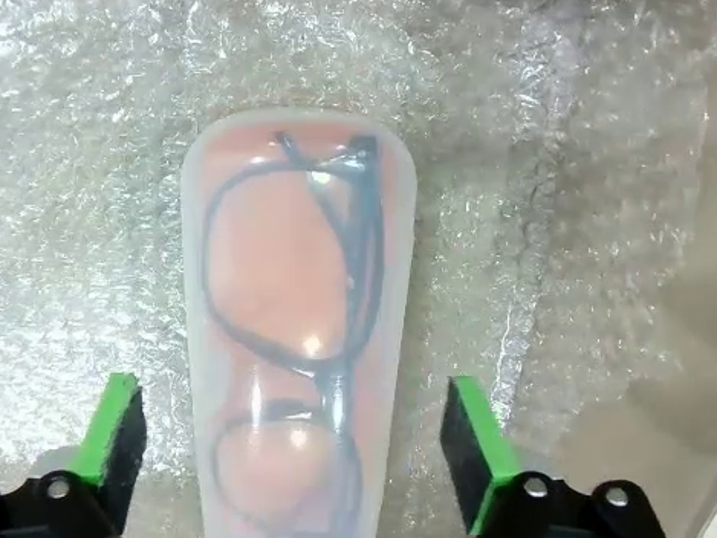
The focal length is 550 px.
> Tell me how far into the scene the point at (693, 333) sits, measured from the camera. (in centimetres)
about 11.7 centimetres
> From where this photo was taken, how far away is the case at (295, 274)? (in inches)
about 6.0 inches
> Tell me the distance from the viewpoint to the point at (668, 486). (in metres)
about 0.123 metres
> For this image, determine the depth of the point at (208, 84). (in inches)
about 5.8 inches
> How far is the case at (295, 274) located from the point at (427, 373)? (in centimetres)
about 6.4 centimetres
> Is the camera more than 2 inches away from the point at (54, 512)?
yes
